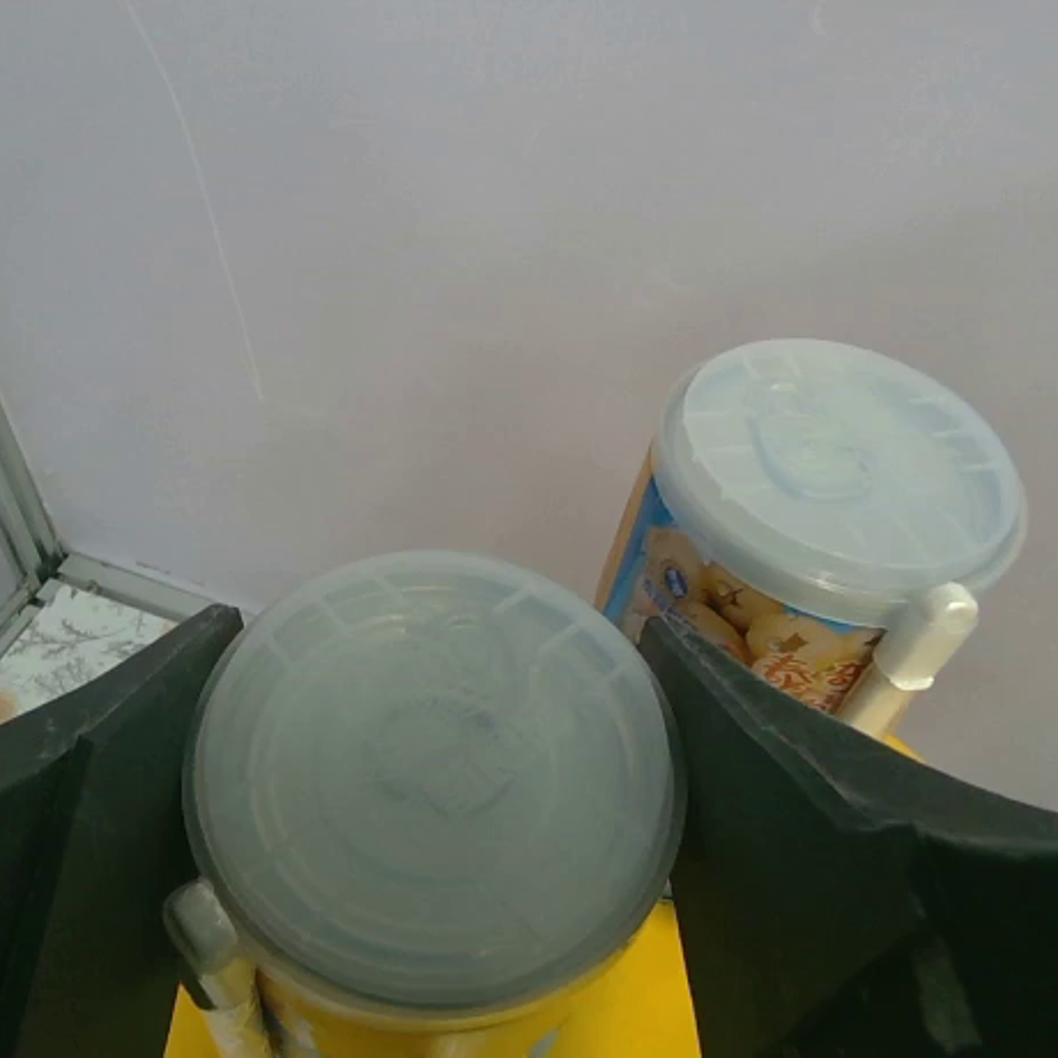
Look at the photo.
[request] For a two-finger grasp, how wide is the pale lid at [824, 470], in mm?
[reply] Around 63 millimeters, I'd say.
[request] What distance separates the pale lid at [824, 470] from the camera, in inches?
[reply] Maybe 6.1 inches.
